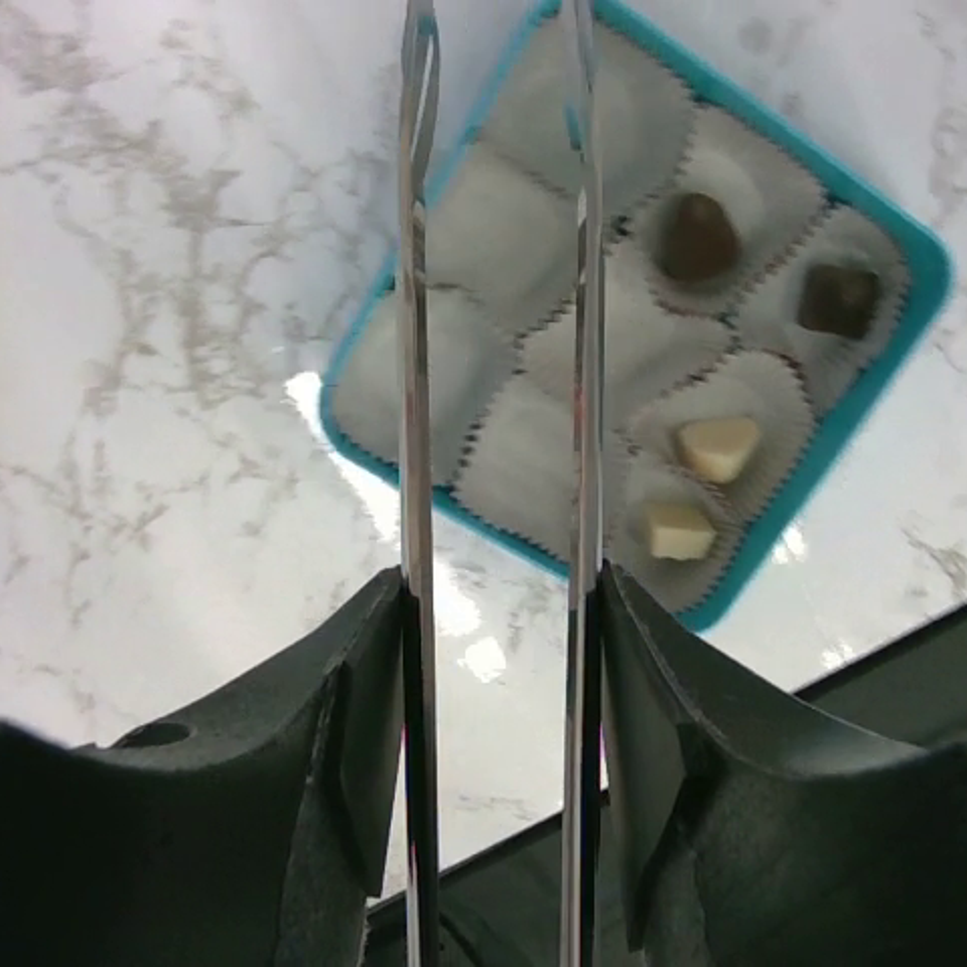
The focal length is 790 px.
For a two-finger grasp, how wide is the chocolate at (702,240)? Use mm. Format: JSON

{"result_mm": 34}

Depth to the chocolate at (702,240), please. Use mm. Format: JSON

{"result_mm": 317}

